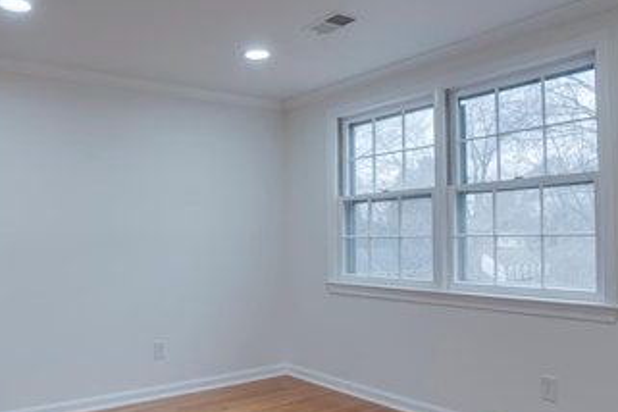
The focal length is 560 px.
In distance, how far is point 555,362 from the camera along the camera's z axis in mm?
3217

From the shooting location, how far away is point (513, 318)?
3414mm

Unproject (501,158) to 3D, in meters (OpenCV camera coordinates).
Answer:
(1.18, -0.29, 3.64)

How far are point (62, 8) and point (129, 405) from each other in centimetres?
276

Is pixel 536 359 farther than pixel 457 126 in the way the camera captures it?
No

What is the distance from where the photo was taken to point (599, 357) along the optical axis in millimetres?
3047

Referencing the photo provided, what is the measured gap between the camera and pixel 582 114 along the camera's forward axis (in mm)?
3284

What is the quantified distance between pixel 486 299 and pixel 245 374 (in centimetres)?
223

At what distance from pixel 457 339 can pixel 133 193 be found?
2564 millimetres

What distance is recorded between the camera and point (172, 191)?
4.43 m

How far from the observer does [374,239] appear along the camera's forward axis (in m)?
4.45

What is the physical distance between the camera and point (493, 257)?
3.63 m

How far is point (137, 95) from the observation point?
428cm

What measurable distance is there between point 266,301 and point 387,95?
2.05 meters

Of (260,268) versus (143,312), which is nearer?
(143,312)

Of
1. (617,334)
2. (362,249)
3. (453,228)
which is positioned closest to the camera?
(617,334)

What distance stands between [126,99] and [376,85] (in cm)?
191

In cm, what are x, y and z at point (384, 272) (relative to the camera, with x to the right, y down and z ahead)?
(56, 52, 436)

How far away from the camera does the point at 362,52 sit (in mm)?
3863

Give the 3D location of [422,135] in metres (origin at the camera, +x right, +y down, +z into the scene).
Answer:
(0.79, -0.49, 4.13)

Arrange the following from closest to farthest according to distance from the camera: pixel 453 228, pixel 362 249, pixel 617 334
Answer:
pixel 617 334
pixel 453 228
pixel 362 249

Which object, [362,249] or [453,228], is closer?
[453,228]

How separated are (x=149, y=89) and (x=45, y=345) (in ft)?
6.76
